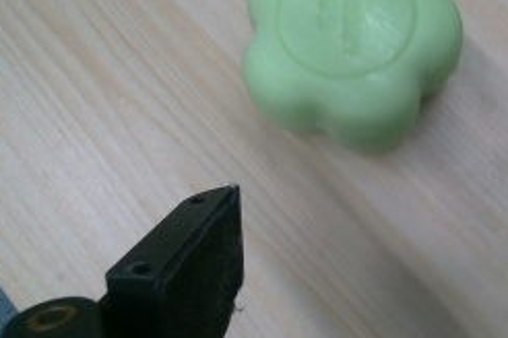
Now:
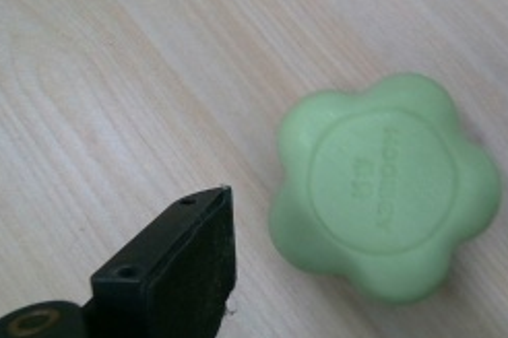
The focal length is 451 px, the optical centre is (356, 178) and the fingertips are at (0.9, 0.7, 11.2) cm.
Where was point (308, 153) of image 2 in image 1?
out of view
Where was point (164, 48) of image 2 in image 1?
out of view
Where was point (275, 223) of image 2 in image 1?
[249, 73]
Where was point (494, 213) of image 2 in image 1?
[457, 52]
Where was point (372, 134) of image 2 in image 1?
out of view
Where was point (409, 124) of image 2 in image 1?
out of view
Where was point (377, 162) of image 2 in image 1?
out of view
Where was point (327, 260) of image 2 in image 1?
[299, 92]
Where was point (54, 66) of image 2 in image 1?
out of view
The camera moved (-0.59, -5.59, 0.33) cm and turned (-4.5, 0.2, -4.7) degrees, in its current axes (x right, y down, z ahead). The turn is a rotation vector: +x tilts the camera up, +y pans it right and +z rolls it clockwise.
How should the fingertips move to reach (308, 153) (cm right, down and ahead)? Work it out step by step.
Match in image 1: out of view, so can't triangulate
Depth by eye ≈ 11.9 cm
Right of the camera = (x - centre x) × depth / focal length = (308 - 356) × 11.9 / 451 = -1.3 cm
Down from the camera = (y - centre y) × depth / focal length = (153 - 178) × 11.9 / 451 = -0.7 cm
From the fingertips = (right, down, depth) - fingertips = (-1.3, -0.7, 11.9) - (0.9, 0.7, 11.2) = (-2.2, -1.4, 0.7) cm
Between the fingers? maybe
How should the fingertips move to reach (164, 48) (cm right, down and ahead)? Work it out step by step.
Match in image 1: out of view, so can't triangulate
Depth by eye ≈ 15.9 cm
Right of the camera = (x - centre x) × depth / focal length = (164 - 356) × 15.9 / 451 = -6.8 cm
Down from the camera = (y - centre y) × depth / focal length = (48 - 178) × 15.9 / 451 = -4.6 cm
From the fingertips = (right, down, depth) - fingertips = (-6.8, -4.6, 15.9) - (0.9, 0.7, 11.2) = (-7.7, -5.3, 4.7) cm
Between the fingers? no
